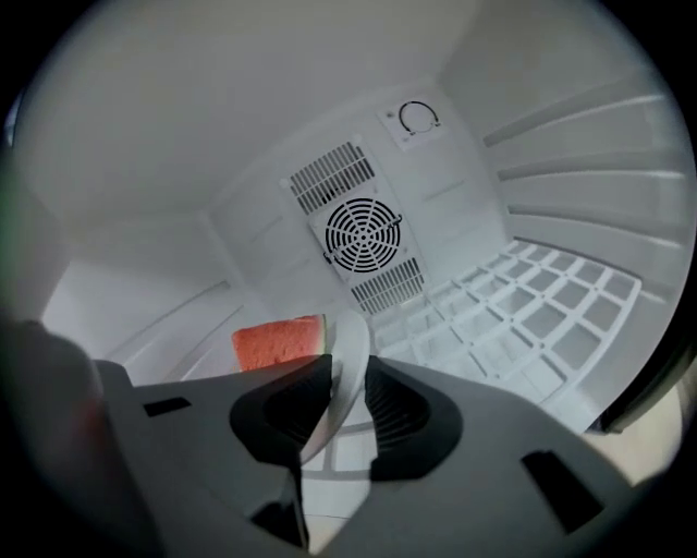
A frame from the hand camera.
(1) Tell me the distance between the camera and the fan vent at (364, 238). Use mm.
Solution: The fan vent at (364, 238) sits about 171 millimetres away.
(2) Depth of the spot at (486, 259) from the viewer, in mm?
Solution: Roughly 165 millimetres from the viewpoint.
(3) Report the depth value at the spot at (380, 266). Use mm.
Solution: Around 186 millimetres.
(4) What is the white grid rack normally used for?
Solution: It supports stored items while letting air flow around them.
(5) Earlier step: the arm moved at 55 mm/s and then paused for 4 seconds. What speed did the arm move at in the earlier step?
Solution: 55 mm/s
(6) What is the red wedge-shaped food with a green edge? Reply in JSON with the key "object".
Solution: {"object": "slice of watermelon"}
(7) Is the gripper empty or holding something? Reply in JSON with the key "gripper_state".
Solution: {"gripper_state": "holding something"}
